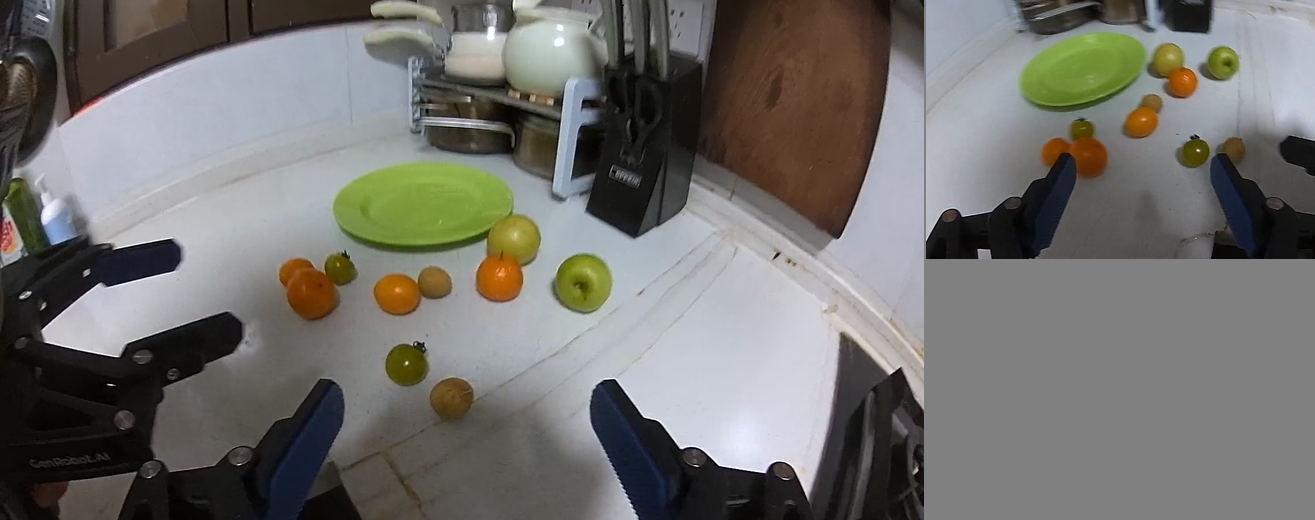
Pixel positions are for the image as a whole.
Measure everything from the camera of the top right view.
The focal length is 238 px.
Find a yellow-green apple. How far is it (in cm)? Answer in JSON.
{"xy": [1168, 59], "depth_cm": 34.1}
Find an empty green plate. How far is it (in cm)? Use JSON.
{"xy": [1084, 74], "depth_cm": 38.8}
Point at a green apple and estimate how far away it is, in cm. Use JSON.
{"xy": [1222, 61], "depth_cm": 32.4}
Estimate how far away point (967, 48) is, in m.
0.456
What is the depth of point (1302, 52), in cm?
39.7
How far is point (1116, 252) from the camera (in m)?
0.173
